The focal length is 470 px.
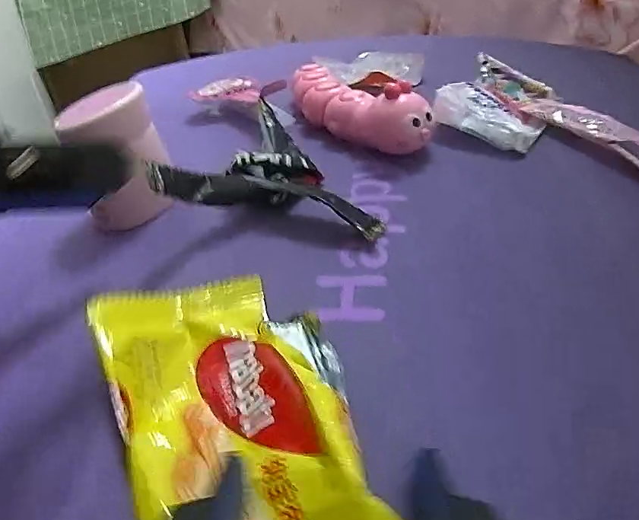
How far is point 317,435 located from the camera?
0.112m

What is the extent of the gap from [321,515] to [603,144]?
0.249 metres

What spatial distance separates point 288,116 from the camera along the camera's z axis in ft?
0.996

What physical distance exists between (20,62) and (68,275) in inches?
53.59

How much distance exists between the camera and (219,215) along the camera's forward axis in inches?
9.04

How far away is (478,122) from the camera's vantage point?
24.2cm

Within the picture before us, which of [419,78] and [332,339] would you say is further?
[419,78]

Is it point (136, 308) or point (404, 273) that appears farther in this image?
point (404, 273)

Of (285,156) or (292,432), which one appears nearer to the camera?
(292,432)

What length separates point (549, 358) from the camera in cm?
14.1

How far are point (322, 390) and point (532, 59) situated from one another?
38.2 centimetres

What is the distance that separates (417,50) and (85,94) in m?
1.948

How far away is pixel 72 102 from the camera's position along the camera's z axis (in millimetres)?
1854

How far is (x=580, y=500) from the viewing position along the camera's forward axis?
0.339 ft

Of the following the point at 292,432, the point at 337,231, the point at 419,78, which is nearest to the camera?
the point at 292,432

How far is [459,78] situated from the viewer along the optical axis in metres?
0.336

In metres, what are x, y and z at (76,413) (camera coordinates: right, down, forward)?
(-0.090, 0.053, 0.150)

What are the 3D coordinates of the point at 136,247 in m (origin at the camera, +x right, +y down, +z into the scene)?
(-0.090, -0.008, 0.221)

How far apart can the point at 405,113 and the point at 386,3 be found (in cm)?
64.9

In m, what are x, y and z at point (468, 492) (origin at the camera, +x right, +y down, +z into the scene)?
(0.041, 0.062, 0.112)

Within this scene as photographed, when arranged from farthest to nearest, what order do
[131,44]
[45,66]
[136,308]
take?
[131,44] > [45,66] > [136,308]

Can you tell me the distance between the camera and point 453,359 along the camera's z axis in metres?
0.147

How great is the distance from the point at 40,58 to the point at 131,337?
177.0 centimetres
